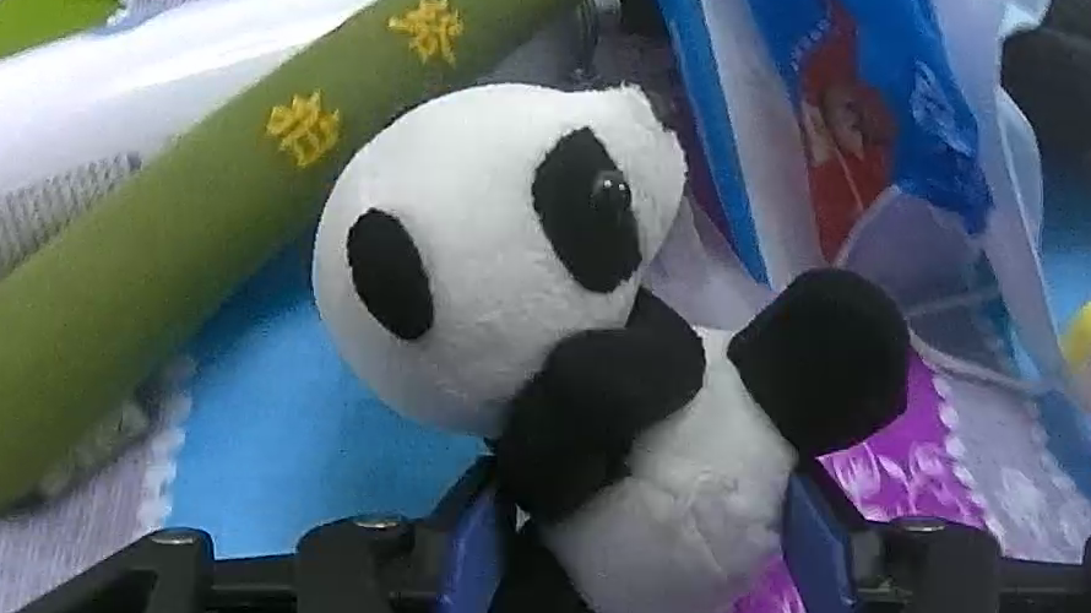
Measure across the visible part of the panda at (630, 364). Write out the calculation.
Real span ≈ 8.8 cm
Edges: (517, 84), (727, 605)
Apparent span = √((727 − 517)² + (605 − 84)²) = 562 px
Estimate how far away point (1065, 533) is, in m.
0.222
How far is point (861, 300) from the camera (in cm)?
14.1
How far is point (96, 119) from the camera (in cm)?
17.6
